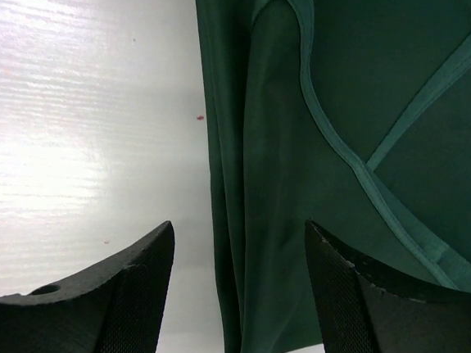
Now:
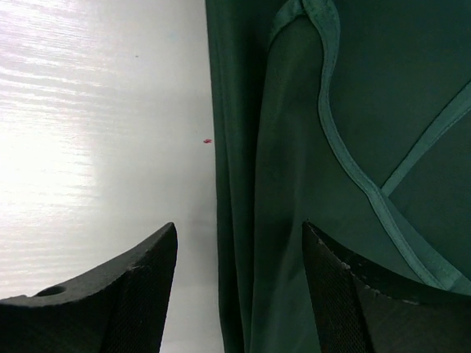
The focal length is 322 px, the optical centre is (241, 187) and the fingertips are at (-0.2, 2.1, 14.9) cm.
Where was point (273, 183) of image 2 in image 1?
[261, 155]
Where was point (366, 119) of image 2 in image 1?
[348, 95]
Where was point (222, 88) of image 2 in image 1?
[211, 70]
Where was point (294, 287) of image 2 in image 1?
[286, 257]
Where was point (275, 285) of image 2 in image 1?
[265, 257]
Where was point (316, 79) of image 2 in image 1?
[296, 55]
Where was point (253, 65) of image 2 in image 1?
[239, 48]
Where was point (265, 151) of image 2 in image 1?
[253, 125]
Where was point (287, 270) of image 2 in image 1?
[278, 239]
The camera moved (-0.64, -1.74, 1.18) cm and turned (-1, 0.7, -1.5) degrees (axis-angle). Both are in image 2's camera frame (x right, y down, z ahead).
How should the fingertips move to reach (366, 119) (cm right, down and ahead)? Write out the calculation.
Match in image 1: (348, 95)
Lens distortion: small
Corrected for the turn = (348, 95) rotated by (1, -0.7, 1.5) degrees = (347, 92)
Shift in y = 92 − 119 = -27 px
Pixels from centre = 92 − 187 = -95 px
Depth = (focal length × move down − pixels from centre × move ahead) ÷ shift = (322 × (-1.74) − (-95) × 1.18) ÷ (-27) = (-560.28 − (-112.1)) ÷ (-27) = -448.18 ÷ (-27) = 16.6 cm
Right of the camera = (x − centre x) × depth ÷ focal length = (366 − 241) × 16.6 ÷ 322 = 6.4 cm
Down from the camera = (y − centre y) × depth ÷ focal length = (119 − 187) × 16.6 ÷ 322 = -3.5 cm
Offset = (right, down, depth) − fingertips = (6.4, -3.5, 16.6) − (-0.2, 2.1, 14.9) = (6.6, -5.6, 1.7) cm
Would closing now pinch that exact spot? no
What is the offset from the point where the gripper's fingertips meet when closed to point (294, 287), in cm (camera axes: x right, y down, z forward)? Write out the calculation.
Match in image 1: (286, 257)
Lens distortion: small
Corrected for the turn = (286, 257) rotated by (1, -0.7, 1.5) degrees = (280, 252)
Shift in y = 252 − 287 = -35 px
Pixels from centre = 252 − 187 = 65 px
Depth = (focal length × move down − pixels from centre × move ahead) ÷ shift = (322 × (-1.74) − 65 × 1.18) ÷ (-35) = (-560.28 − 76.7) ÷ (-35) = -636.98 ÷ (-35) = 18.2 cm
Right of the camera = (x − centre x) × depth ÷ focal length = (294 − 241) × 18.2 ÷ 322 = 3.0 cm
Down from the camera = (y − centre y) × depth ÷ focal length = (287 − 187) × 18.2 ÷ 322 = 5.7 cm
Offset = (right, down, depth) − fingertips = (3.0, 5.7, 18.2) − (-0.2, 2.1, 14.9) = (3.2, 3.6, 3.3) cm
Would closing now pinch that exact spot? no
